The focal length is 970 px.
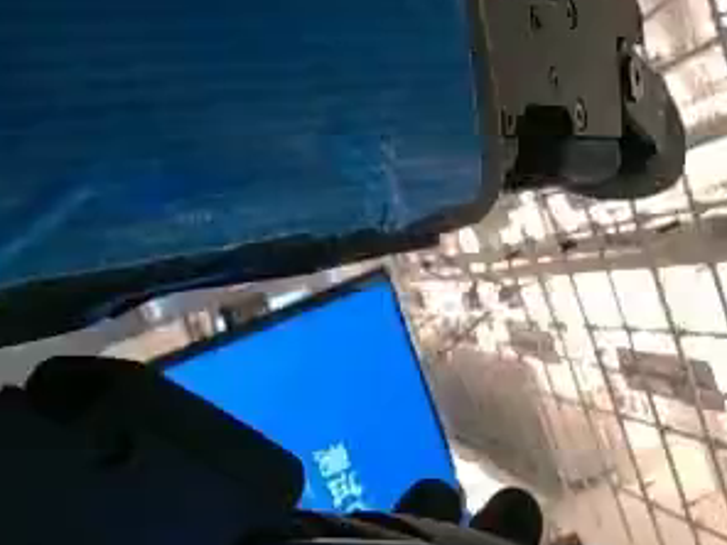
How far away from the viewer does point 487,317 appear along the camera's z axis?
6.25 m

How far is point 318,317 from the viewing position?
1438 millimetres

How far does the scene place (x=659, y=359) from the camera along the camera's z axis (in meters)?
5.02

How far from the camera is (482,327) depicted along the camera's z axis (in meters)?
6.25

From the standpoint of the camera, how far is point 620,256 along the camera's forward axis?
5017 mm

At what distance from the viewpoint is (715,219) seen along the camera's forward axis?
13.636 ft

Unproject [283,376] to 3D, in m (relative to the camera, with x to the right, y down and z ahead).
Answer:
(-0.113, 0.154, 1.430)

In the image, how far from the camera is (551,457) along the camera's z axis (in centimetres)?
622.7

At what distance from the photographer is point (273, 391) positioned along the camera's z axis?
4.685 ft

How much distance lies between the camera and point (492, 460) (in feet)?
20.37
